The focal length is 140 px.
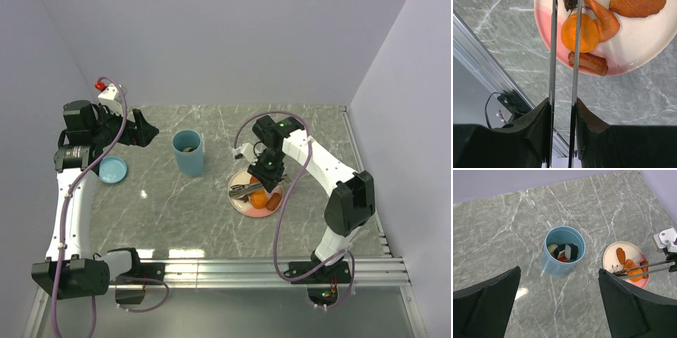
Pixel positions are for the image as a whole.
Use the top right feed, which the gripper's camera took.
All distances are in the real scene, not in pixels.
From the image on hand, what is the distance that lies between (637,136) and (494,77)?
0.370m

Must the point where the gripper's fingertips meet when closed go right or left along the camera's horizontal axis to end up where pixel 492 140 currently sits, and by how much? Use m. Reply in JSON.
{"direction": "left", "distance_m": 0.016}

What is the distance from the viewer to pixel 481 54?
0.304 m

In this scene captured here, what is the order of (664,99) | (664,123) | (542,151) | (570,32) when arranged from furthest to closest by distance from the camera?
1. (664,123)
2. (664,99)
3. (570,32)
4. (542,151)

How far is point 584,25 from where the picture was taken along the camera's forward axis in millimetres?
190

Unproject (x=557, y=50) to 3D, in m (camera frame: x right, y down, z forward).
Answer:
(-0.019, -0.059, 0.253)

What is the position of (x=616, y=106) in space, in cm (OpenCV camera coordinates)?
(11.7, 5.6, 33.3)

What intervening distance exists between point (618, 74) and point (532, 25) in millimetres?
178

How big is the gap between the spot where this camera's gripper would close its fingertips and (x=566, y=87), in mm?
172

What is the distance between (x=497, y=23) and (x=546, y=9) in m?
0.102

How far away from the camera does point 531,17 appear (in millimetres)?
232

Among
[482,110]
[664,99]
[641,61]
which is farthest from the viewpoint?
[482,110]

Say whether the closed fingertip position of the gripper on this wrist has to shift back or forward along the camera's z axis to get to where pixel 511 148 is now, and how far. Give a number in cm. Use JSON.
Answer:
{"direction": "back", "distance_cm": 9.7}

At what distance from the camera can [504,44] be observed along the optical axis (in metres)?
0.277

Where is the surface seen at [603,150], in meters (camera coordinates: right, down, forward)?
(0.009, 0.017, 0.034)

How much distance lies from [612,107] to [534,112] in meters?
0.276

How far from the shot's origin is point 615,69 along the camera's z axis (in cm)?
25.3

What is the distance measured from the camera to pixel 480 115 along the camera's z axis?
1.588ft

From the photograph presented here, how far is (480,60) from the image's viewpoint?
1.029 feet

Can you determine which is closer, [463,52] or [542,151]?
[542,151]

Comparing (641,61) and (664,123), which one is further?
(664,123)

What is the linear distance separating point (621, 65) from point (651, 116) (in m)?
0.177

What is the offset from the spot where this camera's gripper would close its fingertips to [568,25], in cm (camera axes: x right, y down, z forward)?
(0.7, -10.1, 4.7)

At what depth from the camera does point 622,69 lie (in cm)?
25.0

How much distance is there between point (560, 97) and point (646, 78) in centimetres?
19.6

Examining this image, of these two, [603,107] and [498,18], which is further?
[603,107]

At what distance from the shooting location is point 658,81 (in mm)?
267
